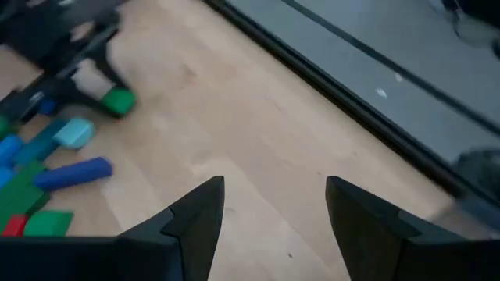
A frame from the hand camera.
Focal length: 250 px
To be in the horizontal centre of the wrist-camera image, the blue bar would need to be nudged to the right.
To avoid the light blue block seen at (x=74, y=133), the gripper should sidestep right.
